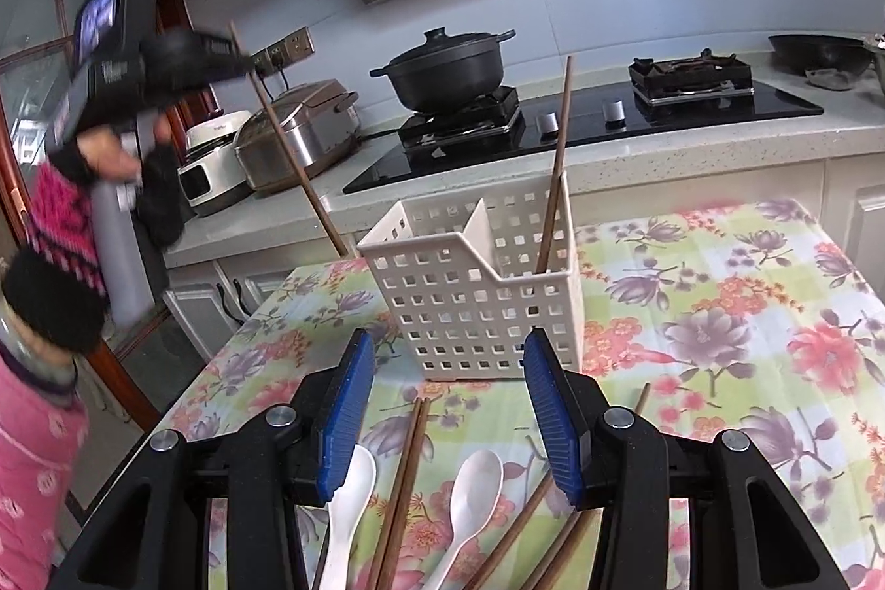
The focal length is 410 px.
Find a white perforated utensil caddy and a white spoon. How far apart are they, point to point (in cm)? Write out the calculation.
White perforated utensil caddy: at (450, 260), depth ≈ 27.5 cm
White spoon: at (479, 481), depth ≈ 22.9 cm
Gap across the image ≈ 14.4 cm
Depth gap = 27.5 − 22.9 = 4.6 cm
Straight-line distance = √(gap across the image² + depth gap²) = √(14.4² + 4.6²) = 15.1 cm
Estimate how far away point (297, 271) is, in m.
0.693
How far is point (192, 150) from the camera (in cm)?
95.9
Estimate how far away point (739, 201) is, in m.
0.435
